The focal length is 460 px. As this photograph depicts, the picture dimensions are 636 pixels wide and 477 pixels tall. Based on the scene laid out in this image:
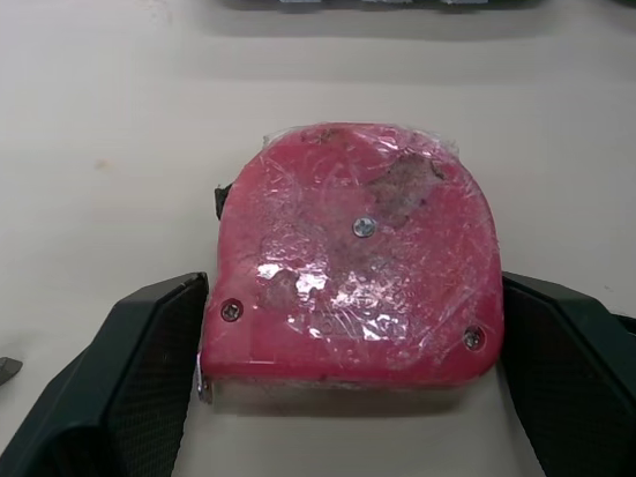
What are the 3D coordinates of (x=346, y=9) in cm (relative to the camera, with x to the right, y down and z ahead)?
(0.9, -7.2, 14.5)

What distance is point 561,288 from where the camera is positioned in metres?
0.084

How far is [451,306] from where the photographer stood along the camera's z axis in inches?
3.22

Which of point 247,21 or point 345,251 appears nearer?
point 345,251

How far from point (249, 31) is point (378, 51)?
0.041 meters

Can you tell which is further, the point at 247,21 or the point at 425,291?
the point at 247,21

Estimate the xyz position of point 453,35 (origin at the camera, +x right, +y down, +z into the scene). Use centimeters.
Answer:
(4.1, -6.1, 13.8)

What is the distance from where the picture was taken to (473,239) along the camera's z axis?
0.088 metres

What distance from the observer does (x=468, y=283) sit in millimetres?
84

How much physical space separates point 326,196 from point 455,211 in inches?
1.03

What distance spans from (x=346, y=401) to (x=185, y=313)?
0.036m

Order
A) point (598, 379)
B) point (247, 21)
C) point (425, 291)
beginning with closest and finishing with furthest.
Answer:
point (598, 379) → point (425, 291) → point (247, 21)

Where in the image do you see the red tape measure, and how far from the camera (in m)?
(356, 273), 0.085 m

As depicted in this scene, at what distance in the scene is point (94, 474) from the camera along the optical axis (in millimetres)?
59

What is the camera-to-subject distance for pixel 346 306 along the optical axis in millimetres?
82

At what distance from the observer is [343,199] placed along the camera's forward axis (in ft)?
0.304

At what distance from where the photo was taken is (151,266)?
0.345ft

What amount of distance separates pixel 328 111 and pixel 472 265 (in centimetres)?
6.3
